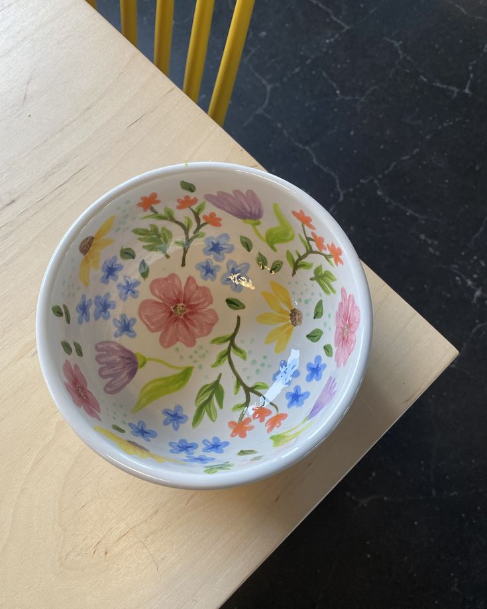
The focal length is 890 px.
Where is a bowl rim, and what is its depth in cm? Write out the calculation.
Position in the image: (173, 473)
Opposite edges: (44, 282), (348, 404)
Size in pixels = sqrt((348 - 44)**2 + (404 - 282)**2) = 328 px
Real size ~ 14.7 cm
Distance from the camera = focal length * real size / size in pixels = 890 * 14.7 / 328 = 39.9 cm
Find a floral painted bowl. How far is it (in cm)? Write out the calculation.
Position in the image: (203, 324)
Opposite edges: (42, 359), (368, 292)
Size in pixels = sqrt((368 - 42)**2 + (359 - 292)**2) = 333 px
Real size ~ 16.8 cm
Distance from the camera = focal length * real size / size in pixels = 890 * 16.8 / 333 = 44.9 cm
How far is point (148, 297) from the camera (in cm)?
47.0
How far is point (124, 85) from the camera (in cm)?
47.3
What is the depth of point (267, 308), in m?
0.473
